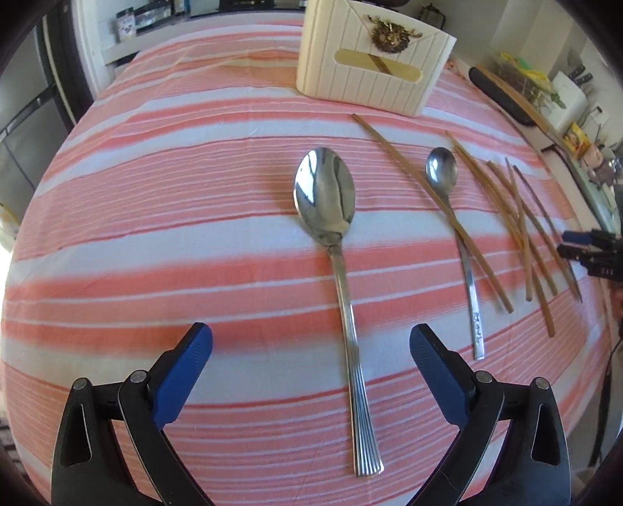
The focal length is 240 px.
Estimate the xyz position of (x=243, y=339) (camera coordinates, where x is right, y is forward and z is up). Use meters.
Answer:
(-0.033, 0.114, -0.042)

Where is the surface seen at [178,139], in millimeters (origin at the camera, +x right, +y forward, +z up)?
(-115, 171, 105)

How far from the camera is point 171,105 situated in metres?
0.194

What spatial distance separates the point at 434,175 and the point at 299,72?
0.182 m

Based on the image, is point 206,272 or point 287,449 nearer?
point 287,449

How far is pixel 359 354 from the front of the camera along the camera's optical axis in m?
0.118

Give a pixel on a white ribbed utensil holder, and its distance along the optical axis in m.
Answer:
(369, 58), 0.173 m

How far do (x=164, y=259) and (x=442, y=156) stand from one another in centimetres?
22.6

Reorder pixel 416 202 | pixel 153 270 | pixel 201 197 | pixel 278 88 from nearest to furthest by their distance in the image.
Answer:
pixel 153 270 < pixel 201 197 < pixel 416 202 < pixel 278 88

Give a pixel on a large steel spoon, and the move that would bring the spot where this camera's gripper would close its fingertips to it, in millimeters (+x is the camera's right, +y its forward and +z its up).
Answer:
[335,249], offset (16, 12, 39)

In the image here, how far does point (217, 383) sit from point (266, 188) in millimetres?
124

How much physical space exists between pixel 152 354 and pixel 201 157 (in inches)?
5.68

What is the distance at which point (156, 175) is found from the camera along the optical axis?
152mm

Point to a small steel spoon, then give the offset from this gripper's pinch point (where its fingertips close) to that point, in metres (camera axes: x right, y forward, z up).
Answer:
[442,170], offset (0.114, 0.043, 0.109)

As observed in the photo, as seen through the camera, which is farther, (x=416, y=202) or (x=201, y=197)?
(x=416, y=202)

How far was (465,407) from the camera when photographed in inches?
2.08

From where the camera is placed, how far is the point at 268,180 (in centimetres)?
16.0

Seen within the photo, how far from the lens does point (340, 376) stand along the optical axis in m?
0.112

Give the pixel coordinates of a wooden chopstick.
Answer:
(444,208)

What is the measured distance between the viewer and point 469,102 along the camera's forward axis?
0.323m

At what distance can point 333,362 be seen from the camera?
0.115 m
